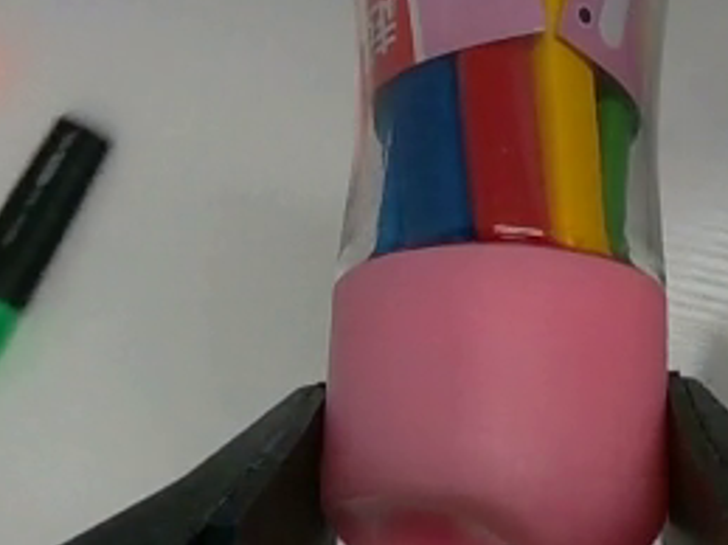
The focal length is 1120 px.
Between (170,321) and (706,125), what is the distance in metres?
0.21

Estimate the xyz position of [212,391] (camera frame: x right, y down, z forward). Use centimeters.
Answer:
(-5.3, 4.3, 41.2)

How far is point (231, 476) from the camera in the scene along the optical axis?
4.41 inches

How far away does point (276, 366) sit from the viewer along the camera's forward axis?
0.41 meters

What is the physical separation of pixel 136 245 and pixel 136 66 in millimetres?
71

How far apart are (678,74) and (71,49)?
0.768 feet

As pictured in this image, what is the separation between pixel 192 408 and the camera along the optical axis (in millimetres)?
413

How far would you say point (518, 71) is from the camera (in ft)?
0.42

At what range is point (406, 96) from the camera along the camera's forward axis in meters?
0.13

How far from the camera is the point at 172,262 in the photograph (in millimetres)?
425

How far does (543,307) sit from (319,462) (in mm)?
31

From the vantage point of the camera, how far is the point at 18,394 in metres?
0.43

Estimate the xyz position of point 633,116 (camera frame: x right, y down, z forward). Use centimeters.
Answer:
(3.3, -1.9, 13.3)

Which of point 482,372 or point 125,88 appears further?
point 125,88

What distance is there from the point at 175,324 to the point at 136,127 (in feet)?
0.26

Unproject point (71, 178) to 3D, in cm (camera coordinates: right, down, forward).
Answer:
(-10.6, -3.5, 43.3)

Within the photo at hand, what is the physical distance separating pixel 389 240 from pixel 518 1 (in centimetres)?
3.2

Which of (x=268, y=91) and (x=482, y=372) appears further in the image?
(x=268, y=91)

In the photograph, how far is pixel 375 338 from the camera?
12.6 centimetres

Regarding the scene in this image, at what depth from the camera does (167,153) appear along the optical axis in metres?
0.43
